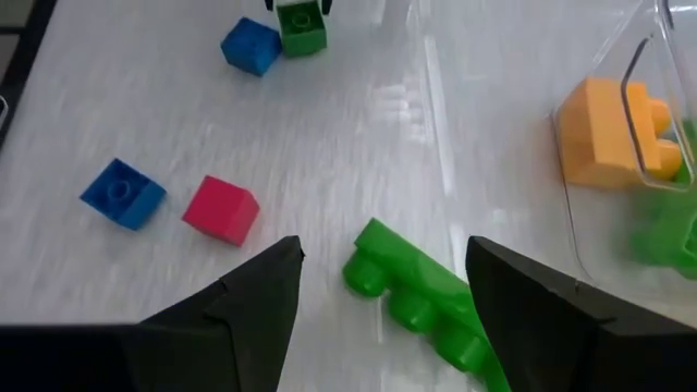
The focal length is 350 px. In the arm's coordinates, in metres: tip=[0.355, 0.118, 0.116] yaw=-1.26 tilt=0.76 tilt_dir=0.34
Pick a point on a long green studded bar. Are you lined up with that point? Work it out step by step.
Long green studded bar: pixel (419, 294)
Going straight down, the gripper lands at: (372, 296)
Offset right in the image ≈ 0.025 m
Offset up in the image ≈ 0.000 m
Image right, in the arm's axes = (cos(yaw), sin(yaw)) = (cos(-1.26), sin(-1.26)) = (0.306, -0.952)
Image up, in the arm's axes = (-sin(yaw), cos(yaw)) = (0.952, 0.306)
Move = offset right × image right + offset up × image up = 0.025 × (0.306, -0.952) + 0.000 × (0.952, 0.306) = (0.008, -0.024) m
Target = tip + move = (0.355, 0.118) + (0.008, -0.024) = (0.363, 0.094) m
Length of the move = √(0.008² + (-0.024)²) = 0.025 m
Lined up (within 0.02 m)? 0.025 ≥ 0.02, so no
